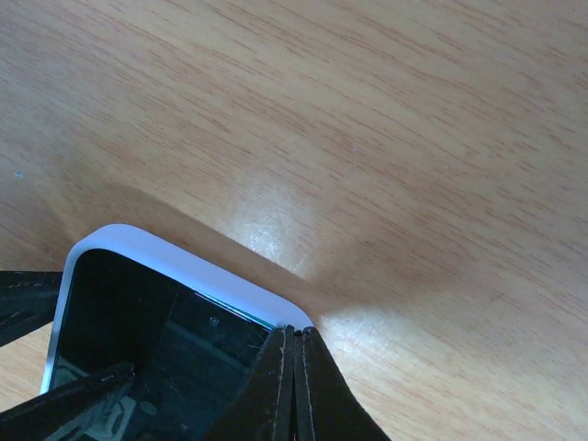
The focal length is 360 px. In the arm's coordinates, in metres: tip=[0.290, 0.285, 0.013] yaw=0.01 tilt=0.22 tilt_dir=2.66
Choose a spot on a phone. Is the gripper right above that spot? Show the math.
Phone: pixel (141, 302)
Going straight down, the gripper lands at: (296, 337)
Gap right in the image ≈ -0.044 m
Gap up in the image ≈ 0.007 m
Image right, in the arm's axes = (cos(yaw), sin(yaw)) = (cos(0.01), sin(0.01)) = (1.000, 0.010)
Image up, in the arm's axes = (-sin(yaw), cos(yaw)) = (-0.010, 1.000)
Move = gap right * image right + gap up * image up = -0.044 * (1.000, 0.010) + 0.007 * (-0.010, 1.000) = (-0.044, 0.007) m
Goal = tip + move = (0.290, 0.285) + (-0.044, 0.007) = (0.246, 0.292) m
Distance to move = sqrt((-0.044)^2 + 0.007^2) = 0.045 m
Lined up (within 0.02 m)? 0.045 >= 0.02, so no
